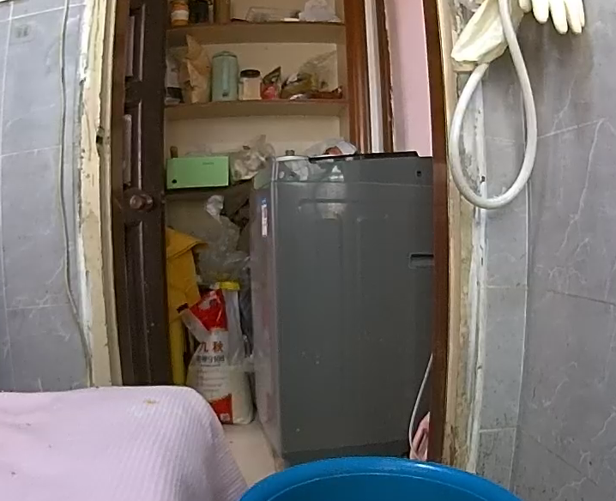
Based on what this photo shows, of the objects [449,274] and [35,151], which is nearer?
[35,151]

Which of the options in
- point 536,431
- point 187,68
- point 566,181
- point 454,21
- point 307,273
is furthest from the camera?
point 187,68

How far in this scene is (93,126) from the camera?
0.915 meters

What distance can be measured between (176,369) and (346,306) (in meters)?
0.781

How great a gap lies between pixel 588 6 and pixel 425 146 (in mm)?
983

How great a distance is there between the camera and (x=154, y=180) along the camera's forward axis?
1749 millimetres

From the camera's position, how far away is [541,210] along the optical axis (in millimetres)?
939

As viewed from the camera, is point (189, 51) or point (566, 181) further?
point (189, 51)

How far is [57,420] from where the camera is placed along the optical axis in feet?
1.337

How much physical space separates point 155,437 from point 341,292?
3.259ft

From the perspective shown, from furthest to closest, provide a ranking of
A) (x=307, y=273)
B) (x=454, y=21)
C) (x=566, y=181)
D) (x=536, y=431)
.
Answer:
(x=307, y=273)
(x=454, y=21)
(x=536, y=431)
(x=566, y=181)

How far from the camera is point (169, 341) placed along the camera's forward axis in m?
1.765

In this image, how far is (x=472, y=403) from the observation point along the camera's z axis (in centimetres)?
100.1

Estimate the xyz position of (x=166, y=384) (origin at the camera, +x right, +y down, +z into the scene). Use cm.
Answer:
(-49.0, 45.1, 173.4)

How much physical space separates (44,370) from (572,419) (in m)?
0.972

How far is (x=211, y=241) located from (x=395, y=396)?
0.927 m

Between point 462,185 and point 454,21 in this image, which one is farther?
point 454,21

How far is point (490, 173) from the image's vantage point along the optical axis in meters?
0.994

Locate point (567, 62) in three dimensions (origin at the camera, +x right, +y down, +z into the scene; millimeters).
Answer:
(448, -357, 817)

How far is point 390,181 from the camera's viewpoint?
1.368m

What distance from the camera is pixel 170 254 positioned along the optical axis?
5.930ft

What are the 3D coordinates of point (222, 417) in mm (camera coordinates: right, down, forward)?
(-306, 586, 1791)

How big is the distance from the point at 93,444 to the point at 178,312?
151.4 centimetres
